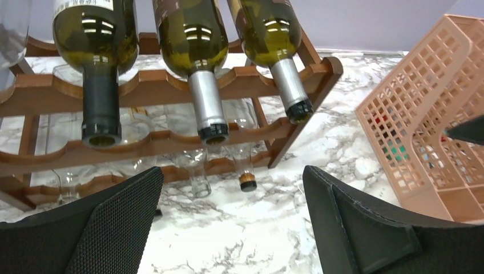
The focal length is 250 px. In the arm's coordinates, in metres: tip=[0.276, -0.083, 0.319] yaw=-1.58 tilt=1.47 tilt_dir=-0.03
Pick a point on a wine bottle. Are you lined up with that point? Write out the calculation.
Wine bottle: at (197, 57)
Spot straight below the gripper: (199, 255)
Offset right in the picture ~ -0.032 m
Offset up in the picture ~ 0.136 m
Picture right, in the arm's axes = (cos(yaw), sin(yaw)) = (cos(-1.58), sin(-1.58)) = (-0.009, -1.000)
Picture up, in the arm's axes = (-sin(yaw), cos(yaw)) = (1.000, -0.009)
Move = offset right * picture right + offset up * picture up = -0.032 * (-0.009, -1.000) + 0.136 * (1.000, -0.009) = (0.136, 0.031) m
Goal = tip + move = (0.276, -0.083) + (0.136, 0.031) = (0.412, -0.052) m
Length of the move = sqrt(0.136**2 + 0.031**2) = 0.139 m
Lined up (within 0.02 m)? 0.139 >= 0.02, so no
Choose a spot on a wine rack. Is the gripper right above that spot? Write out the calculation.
Wine rack: at (162, 85)
Spot straight below the gripper: (199, 255)
Offset right in the picture ~ -0.062 m
Offset up in the picture ~ 0.111 m
Picture right, in the arm's axes = (cos(yaw), sin(yaw)) = (cos(-1.58), sin(-1.58)) = (-0.009, -1.000)
Picture up, in the arm's axes = (-sin(yaw), cos(yaw)) = (1.000, -0.009)
Move = offset right * picture right + offset up * picture up = -0.062 * (-0.009, -1.000) + 0.111 * (1.000, -0.009) = (0.112, 0.061) m
Goal = tip + move = (0.276, -0.083) + (0.112, 0.061) = (0.388, -0.022) m
Length of the move = sqrt(0.112**2 + 0.061**2) = 0.128 m
Lined up (within 0.02 m)? 0.128 >= 0.02, so no
